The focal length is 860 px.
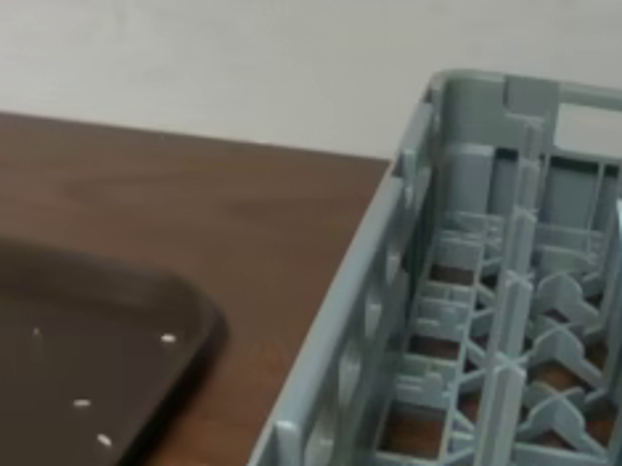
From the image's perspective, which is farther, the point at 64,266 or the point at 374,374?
the point at 64,266

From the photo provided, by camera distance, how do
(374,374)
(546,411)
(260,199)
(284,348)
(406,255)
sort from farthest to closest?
(260,199), (284,348), (406,255), (546,411), (374,374)

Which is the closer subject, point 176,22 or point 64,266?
point 64,266

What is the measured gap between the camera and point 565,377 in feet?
1.250

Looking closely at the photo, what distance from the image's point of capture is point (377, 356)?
1.042ft

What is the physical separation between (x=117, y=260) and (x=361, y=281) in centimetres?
21.0

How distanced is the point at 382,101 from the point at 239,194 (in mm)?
121

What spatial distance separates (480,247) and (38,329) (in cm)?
23.0

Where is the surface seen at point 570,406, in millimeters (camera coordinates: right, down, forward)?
(106, 71, 339)

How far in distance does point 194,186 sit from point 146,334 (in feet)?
0.556

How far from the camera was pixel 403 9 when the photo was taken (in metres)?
0.569

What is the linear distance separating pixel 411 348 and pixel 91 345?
0.483ft

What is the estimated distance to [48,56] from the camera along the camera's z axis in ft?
2.092

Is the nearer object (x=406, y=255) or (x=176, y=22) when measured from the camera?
(x=406, y=255)

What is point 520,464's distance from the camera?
0.325m

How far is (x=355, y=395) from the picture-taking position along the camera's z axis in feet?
0.921

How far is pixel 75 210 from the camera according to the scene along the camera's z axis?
53.1 centimetres

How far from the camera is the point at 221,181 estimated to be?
0.573 m

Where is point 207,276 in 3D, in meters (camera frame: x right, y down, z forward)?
(-0.054, 0.024, 0.468)

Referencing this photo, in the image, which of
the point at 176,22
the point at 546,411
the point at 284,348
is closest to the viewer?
the point at 546,411

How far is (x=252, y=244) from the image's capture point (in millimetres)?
502

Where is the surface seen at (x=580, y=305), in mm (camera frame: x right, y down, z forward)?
(136, 36, 418)

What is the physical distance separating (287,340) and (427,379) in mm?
84
